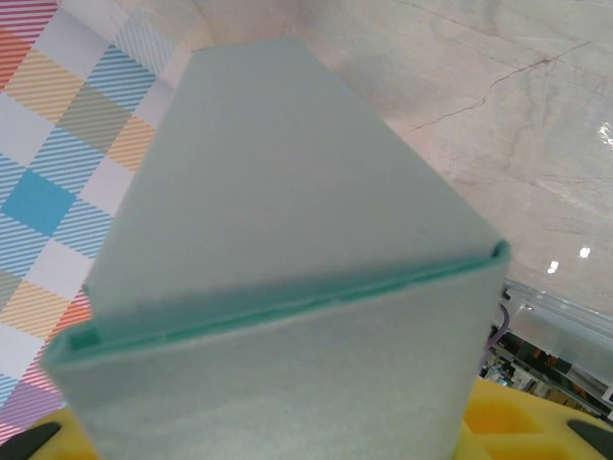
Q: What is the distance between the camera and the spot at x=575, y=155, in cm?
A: 14.5
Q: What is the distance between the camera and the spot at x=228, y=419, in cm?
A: 4.8
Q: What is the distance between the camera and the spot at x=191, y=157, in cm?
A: 6.8
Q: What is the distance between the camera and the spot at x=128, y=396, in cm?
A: 4.4
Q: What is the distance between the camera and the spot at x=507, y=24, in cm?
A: 10.8
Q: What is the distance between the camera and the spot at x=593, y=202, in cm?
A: 16.7
